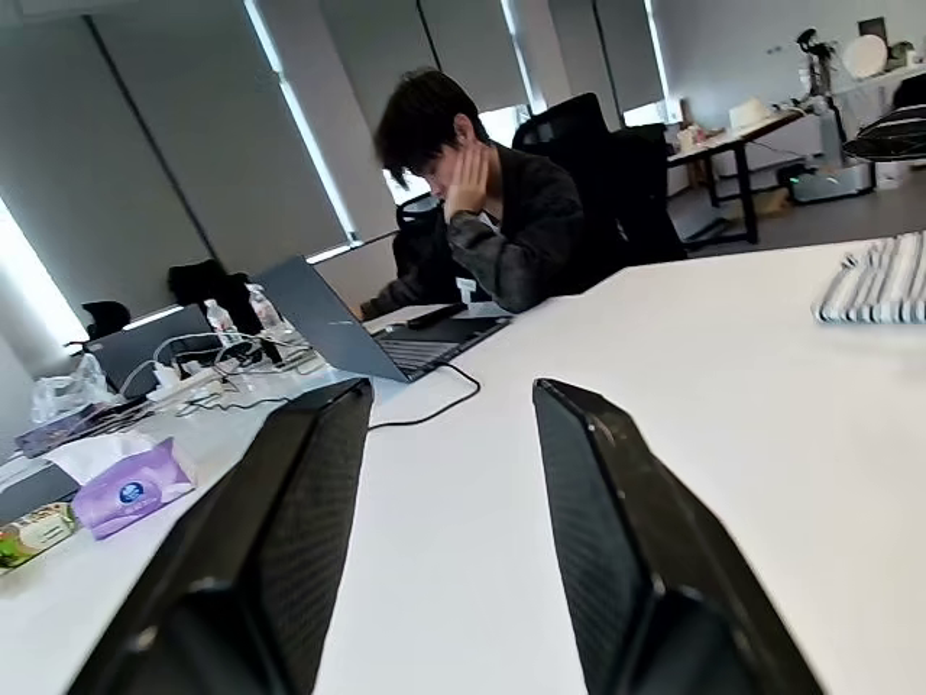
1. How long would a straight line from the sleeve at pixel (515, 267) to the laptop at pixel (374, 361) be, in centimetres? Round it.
32cm.
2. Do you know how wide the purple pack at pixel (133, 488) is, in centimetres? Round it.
7cm.
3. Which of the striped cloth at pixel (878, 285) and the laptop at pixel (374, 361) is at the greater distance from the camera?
The laptop.
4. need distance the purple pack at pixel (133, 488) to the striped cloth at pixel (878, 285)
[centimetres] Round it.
87cm.
